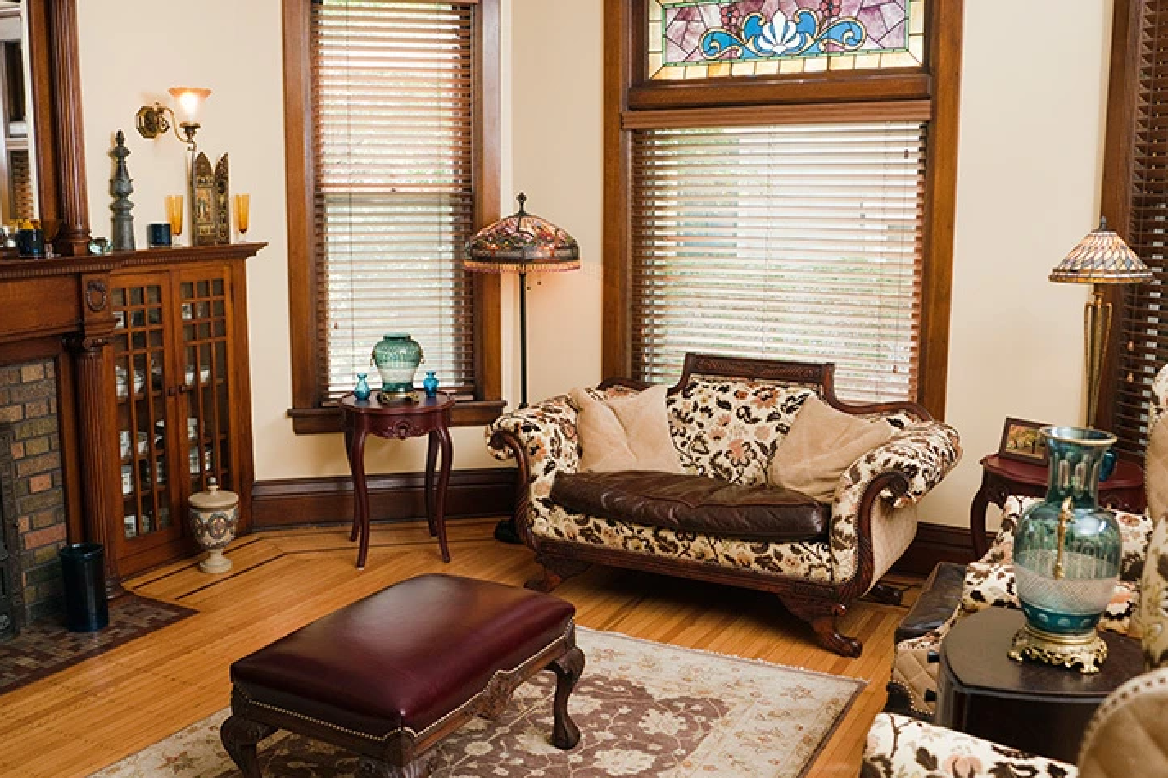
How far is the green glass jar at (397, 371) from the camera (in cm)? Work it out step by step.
Edges: (397, 333), (397, 399)
Real size: about 30.0 cm
Size in pixels = 399 - 333 = 66 px
Focal length: about 1230 px
Distance from the camera = focal length * real size / size in pixels = 1230 * 30.0 / 66 = 559.1 cm
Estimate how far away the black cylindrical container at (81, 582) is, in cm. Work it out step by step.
Edges: (80, 542), (87, 633)
Real size: about 33.9 cm
Size in pixels = sqrt((87 - 80)^2 + (633 - 542)^2) = 91 px
Distance from the camera = focal length * real size / size in pixels = 1230 * 33.9 / 91 = 458.2 cm
